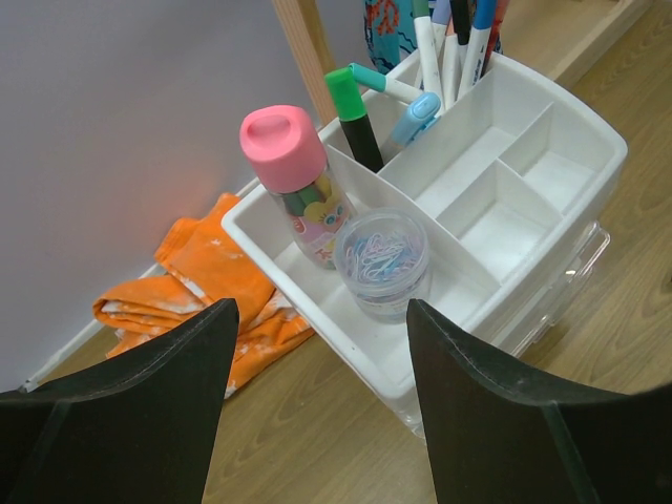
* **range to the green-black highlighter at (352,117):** 28.6 centimeters.
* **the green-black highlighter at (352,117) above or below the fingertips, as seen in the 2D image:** Above.
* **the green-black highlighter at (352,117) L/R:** Right.
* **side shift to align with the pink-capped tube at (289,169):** Left 2.1 centimeters.
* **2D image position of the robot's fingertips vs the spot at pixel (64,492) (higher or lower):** Higher.
